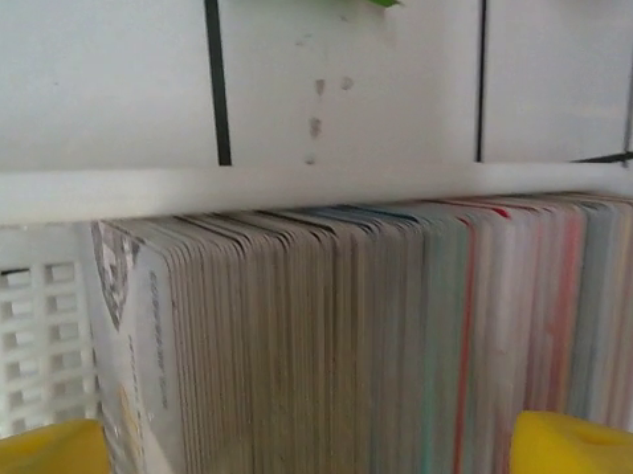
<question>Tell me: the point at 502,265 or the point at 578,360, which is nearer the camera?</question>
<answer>the point at 502,265</answer>
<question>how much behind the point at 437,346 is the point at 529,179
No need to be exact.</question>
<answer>3 cm</answer>
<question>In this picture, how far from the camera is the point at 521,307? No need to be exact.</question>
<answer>13 cm</answer>
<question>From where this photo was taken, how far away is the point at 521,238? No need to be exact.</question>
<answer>12 cm</answer>
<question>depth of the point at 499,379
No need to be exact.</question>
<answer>13 cm</answer>
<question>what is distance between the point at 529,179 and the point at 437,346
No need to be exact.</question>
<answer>6 cm</answer>
